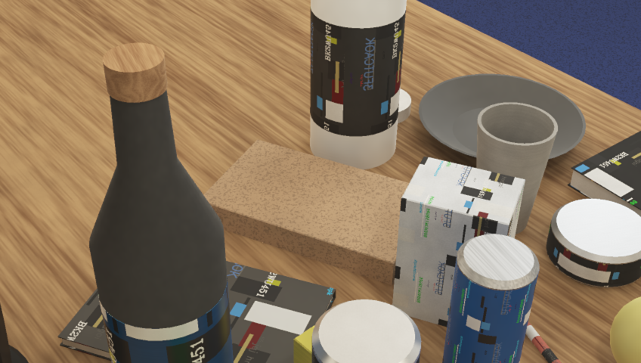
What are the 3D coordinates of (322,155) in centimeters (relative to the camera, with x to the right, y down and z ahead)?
(0.2, -2.6, 87.9)

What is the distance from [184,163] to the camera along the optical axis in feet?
2.888

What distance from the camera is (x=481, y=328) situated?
0.576m

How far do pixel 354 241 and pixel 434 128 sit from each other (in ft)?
0.681

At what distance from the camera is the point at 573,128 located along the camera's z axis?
903 millimetres

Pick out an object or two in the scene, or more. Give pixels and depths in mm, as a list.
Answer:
- bottle (156,231): 468 mm
- cup (516,155): 732 mm

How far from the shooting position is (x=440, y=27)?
1123 mm

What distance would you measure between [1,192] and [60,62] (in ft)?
0.826

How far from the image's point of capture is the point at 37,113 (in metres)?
0.951

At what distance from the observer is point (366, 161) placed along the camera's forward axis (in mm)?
870

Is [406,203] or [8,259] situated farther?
[8,259]

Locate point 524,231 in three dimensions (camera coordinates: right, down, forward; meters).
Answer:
(0.185, 0.045, 0.801)

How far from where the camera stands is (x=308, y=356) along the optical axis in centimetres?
61.8

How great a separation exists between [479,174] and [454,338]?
0.137 metres

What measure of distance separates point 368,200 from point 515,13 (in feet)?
8.374

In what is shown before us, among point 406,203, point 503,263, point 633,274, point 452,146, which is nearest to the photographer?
point 503,263

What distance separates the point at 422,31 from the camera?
111.4 centimetres

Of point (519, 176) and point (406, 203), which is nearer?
point (406, 203)
